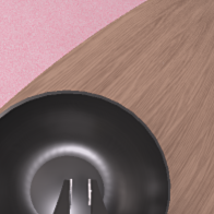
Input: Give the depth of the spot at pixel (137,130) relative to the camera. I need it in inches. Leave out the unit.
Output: 7.1
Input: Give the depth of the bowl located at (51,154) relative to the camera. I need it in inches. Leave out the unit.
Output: 7.1
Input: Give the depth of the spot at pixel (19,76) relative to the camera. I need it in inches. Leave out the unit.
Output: 30.9
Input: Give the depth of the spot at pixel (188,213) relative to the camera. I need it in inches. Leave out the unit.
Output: 8.5
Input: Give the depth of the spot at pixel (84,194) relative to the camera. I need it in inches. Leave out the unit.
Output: 7.1
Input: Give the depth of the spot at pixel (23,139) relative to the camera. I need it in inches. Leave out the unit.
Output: 6.5
